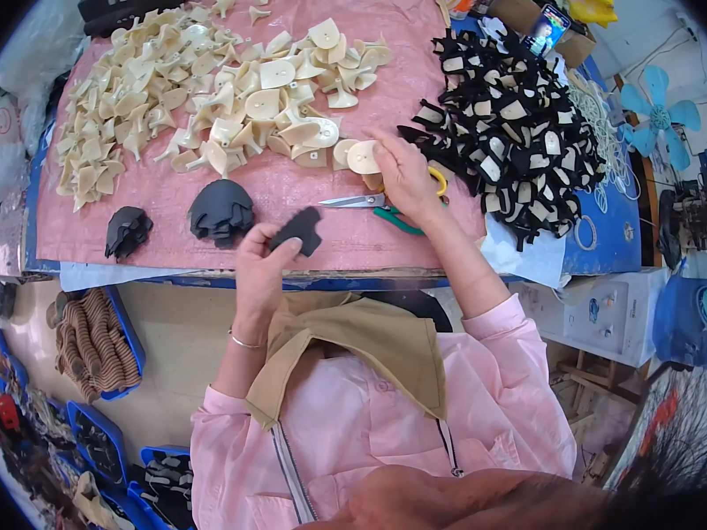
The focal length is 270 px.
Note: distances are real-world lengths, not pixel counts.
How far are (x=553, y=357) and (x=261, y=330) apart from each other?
186.3 centimetres

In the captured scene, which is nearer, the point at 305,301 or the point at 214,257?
the point at 214,257

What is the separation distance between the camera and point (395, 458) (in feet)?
0.585

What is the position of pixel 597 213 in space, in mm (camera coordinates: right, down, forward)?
(585, -124, 444)

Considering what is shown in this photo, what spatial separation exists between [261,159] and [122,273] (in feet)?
1.029

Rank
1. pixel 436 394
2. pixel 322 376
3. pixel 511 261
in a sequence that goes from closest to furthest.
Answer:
pixel 436 394 → pixel 322 376 → pixel 511 261

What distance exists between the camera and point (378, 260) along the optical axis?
400 mm

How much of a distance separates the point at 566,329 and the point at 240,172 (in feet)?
3.539

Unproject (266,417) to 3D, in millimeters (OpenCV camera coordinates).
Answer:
(-78, 135, 205)

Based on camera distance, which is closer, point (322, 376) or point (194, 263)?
point (322, 376)

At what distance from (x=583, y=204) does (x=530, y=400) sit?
0.501 meters

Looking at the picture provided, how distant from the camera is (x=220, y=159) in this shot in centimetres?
31.6

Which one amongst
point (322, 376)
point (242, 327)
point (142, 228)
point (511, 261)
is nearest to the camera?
point (322, 376)

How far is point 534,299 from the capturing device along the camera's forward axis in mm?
905

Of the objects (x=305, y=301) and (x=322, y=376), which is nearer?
(x=322, y=376)

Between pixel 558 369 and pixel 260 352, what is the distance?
1.627 metres

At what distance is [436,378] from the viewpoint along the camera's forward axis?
0.241 meters

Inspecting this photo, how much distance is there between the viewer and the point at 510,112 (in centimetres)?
32.7

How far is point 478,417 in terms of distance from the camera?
0.662 feet

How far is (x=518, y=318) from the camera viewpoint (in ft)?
1.035

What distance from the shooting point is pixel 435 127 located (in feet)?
1.302

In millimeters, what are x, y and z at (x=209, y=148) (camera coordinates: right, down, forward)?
(-205, -164, 320)

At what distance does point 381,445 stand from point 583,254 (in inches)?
22.71
